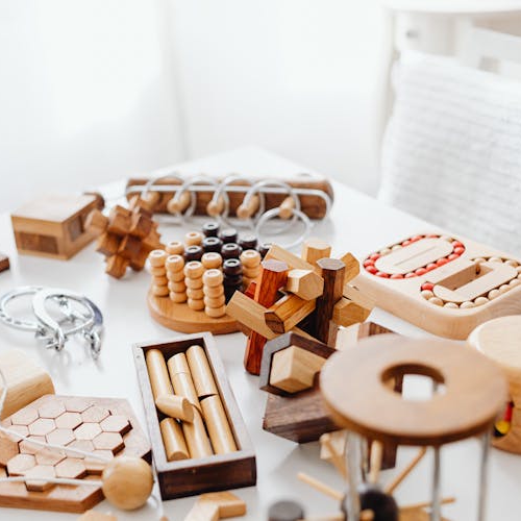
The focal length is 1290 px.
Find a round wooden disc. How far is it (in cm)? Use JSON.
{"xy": [404, 416], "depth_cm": 62.2}
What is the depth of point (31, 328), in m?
0.974
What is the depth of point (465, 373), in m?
0.646
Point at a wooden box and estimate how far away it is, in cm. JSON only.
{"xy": [200, 466], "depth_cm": 77.9}
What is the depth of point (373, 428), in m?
0.619
